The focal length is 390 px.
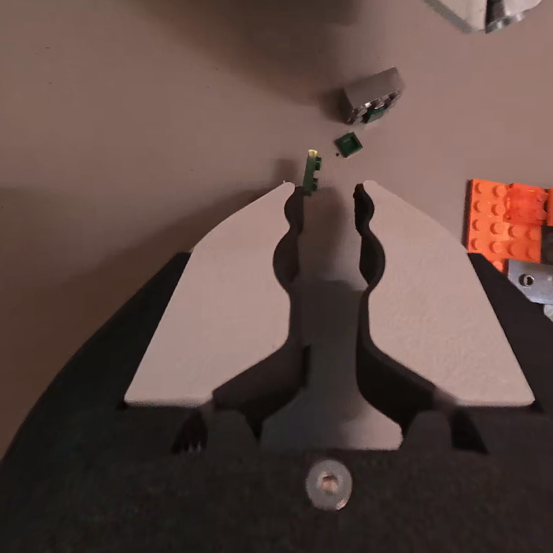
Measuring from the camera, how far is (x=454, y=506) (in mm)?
50

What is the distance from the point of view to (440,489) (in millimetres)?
52

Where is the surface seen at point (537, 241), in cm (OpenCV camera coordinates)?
(11.1, -1.5, 15.0)

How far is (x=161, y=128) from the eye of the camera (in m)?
0.15

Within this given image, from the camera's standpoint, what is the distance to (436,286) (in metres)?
0.08

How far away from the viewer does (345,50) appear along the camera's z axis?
15.2cm

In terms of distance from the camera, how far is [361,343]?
0.251 ft

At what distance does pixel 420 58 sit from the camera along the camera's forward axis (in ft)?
0.50

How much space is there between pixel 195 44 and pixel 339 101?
0.06 metres

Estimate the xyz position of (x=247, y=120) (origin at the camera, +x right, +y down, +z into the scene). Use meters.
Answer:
(-0.012, -0.065, 0.153)

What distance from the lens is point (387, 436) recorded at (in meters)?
0.15

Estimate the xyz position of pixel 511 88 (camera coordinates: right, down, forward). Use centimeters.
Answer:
(10.7, -8.6, 15.2)

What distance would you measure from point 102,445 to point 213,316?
27mm

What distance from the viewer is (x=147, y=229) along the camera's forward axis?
154 millimetres
